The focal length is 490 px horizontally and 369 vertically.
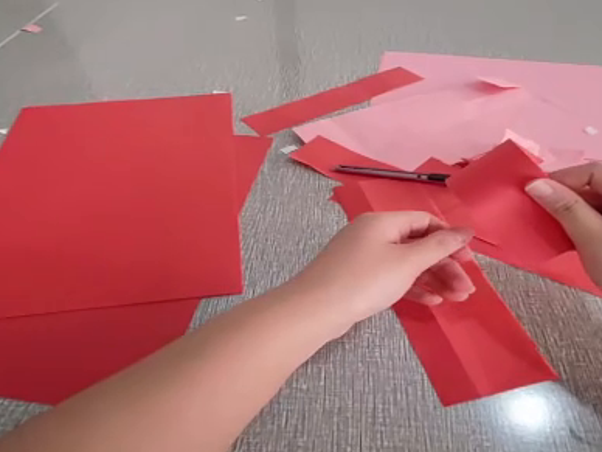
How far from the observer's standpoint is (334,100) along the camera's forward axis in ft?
1.565

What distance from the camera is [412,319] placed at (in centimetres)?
30.9

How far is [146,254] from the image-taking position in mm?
351

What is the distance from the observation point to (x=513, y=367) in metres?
0.291

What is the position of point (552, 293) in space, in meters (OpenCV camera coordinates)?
(0.164, 0.057, 0.322)

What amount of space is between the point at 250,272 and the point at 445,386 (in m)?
0.148

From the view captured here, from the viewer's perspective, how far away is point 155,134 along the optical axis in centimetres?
45.2

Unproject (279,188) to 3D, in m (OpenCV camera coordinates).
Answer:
(-0.017, -0.041, 0.394)

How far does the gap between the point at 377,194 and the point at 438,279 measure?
119 mm

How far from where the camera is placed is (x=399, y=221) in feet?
0.897

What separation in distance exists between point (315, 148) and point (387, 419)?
10.72 inches

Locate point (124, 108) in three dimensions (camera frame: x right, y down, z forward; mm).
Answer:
(-179, -159, 484)

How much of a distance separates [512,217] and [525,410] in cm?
13.6

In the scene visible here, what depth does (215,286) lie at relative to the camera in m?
0.334

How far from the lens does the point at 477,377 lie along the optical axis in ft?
0.938

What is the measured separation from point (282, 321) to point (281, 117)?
11.95 inches

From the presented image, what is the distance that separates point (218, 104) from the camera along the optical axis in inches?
19.05

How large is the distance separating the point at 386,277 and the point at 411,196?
0.487ft
